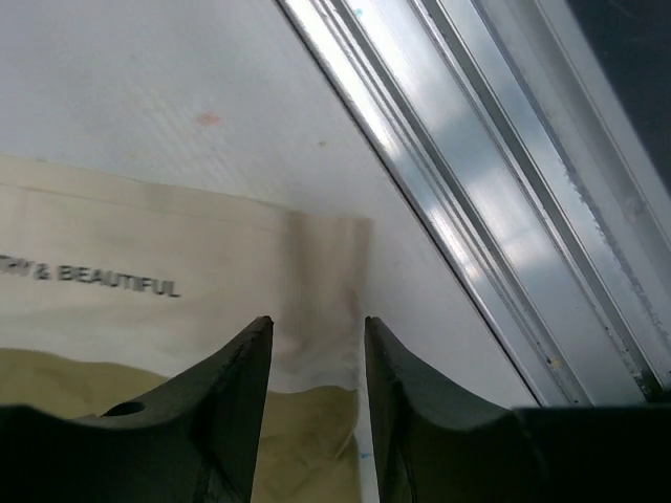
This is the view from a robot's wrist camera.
Q1. What's the range from the camera to the printed waistband at pixel <156, 240>?
(A) 0.301 m
(B) 0.528 m
(C) 0.171 m
(D) 0.097 m
A1. (C) 0.171 m

Q2. depth from camera for the rail at pixel <492, 209>
(A) 0.036 m
(B) 0.017 m
(C) 0.167 m
(D) 0.078 m
A2. (C) 0.167 m

Q3. Estimate depth: point <305, 349>.
(A) 0.087 m
(B) 0.180 m
(C) 0.042 m
A3. (B) 0.180 m

Q4. Camera distance of point <193, 407>?
(A) 0.050 m
(B) 0.071 m
(C) 0.099 m
(D) 0.036 m
A4. (B) 0.071 m

Q5. Based on this photo, what's the distance between the printed waistband at pixel <156, 240> and the rail at pixel <492, 209>?
(A) 0.069 m
(B) 0.140 m
A5. (B) 0.140 m

Q6. What's the z-distance of point <581, 114> from the camera?
(A) 0.686 m
(B) 0.076 m
(C) 0.158 m
(D) 0.329 m
A6. (C) 0.158 m

Q7. distance camera point <131, 323>
(A) 0.339 m
(B) 0.177 m
A7. (B) 0.177 m

